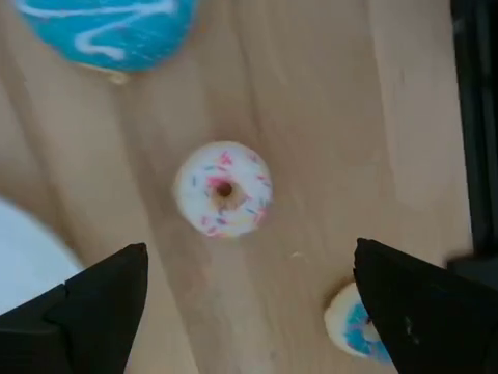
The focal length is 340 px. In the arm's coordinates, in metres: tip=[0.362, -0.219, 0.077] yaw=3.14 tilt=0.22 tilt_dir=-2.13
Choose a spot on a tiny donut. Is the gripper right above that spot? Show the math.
Tiny donut: at (223, 191)
Going straight down, the gripper lands at: (223, 207)
Offset right in the image ≈ 0.001 m
Offset up in the image ≈ 0.007 m
Image right, in the arm's axes = (cos(yaw), sin(yaw)) = (cos(3.14), sin(3.14)) = (-1.000, 0.002)
Image up, in the arm's axes = (-sin(yaw), cos(yaw)) = (-0.002, -1.000)
Move = offset right · image right + offset up · image up = 0.001 · (-1.000, 0.002) + 0.007 · (-0.002, -1.000) = (-0.001, -0.007) m
Target = tip + move = (0.362, -0.219) + (-0.001, -0.007) = (0.361, -0.226) m
Length of the move = √((-0.001)² + (-0.007)²) = 0.007 m
Lined up (within 0.02 m)? 0.007 < 0.02, so yes
